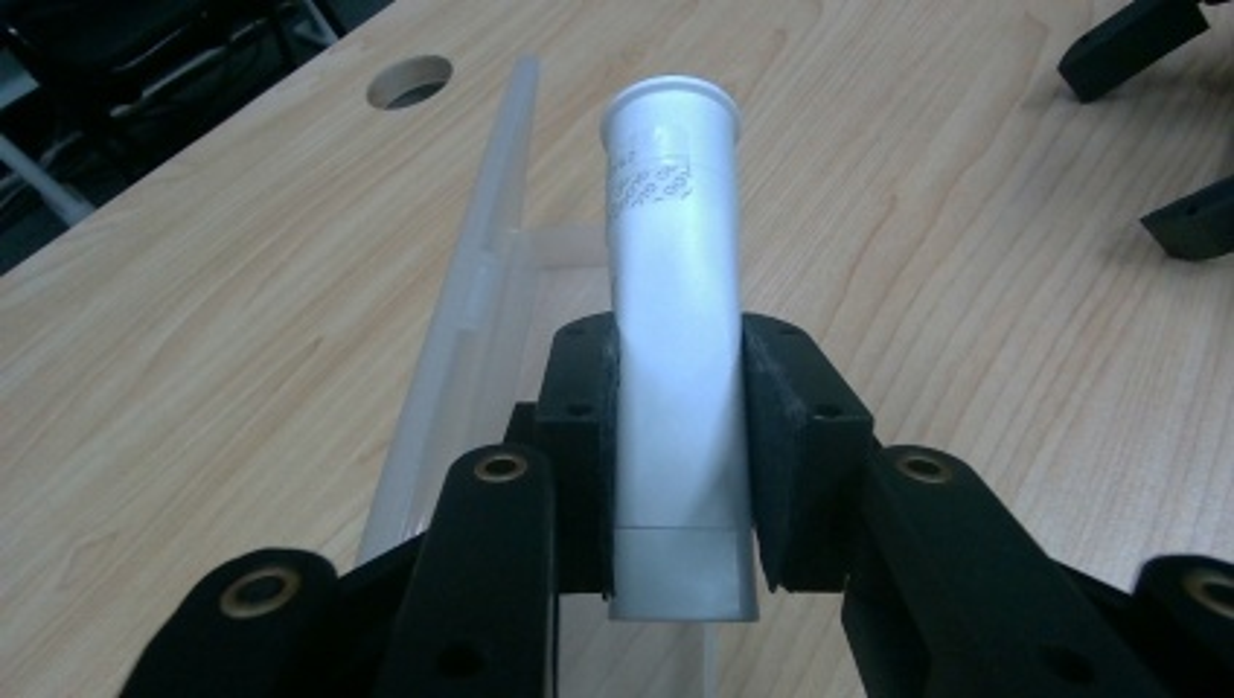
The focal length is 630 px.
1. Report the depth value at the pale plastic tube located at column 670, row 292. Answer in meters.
Around 0.100 m.
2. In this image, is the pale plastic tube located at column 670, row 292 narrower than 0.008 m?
no
